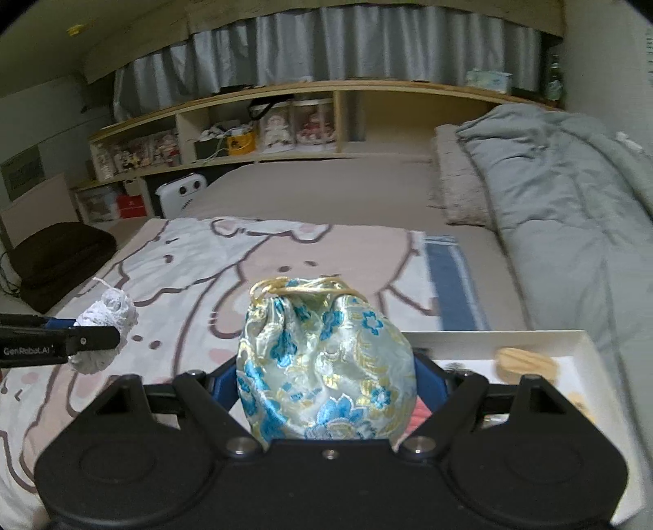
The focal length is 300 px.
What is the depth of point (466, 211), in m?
0.702
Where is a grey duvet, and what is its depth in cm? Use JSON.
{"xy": [572, 195], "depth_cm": 48.0}
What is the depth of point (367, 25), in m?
0.965
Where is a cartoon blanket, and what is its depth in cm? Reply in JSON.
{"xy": [189, 274], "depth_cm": 55.5}
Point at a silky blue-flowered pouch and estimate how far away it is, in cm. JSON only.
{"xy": [325, 369], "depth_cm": 11.2}
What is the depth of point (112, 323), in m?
0.188
